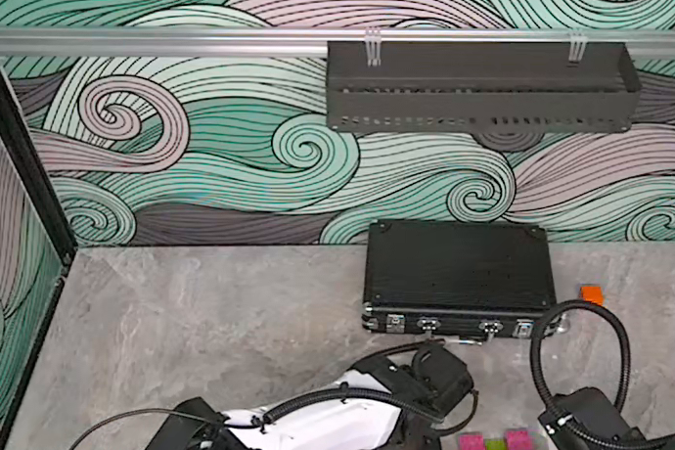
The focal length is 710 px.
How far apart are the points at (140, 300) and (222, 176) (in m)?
0.246
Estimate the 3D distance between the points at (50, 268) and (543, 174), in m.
0.863
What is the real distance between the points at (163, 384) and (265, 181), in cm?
37.2
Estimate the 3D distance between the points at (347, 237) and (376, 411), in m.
0.664
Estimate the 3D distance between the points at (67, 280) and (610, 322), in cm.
89.5
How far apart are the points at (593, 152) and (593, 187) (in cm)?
7.7
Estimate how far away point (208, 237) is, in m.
1.266
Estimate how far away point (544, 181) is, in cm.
118.5
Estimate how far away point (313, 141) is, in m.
1.129
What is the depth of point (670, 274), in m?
1.203
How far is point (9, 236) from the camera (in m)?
1.099
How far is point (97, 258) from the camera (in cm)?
122.7
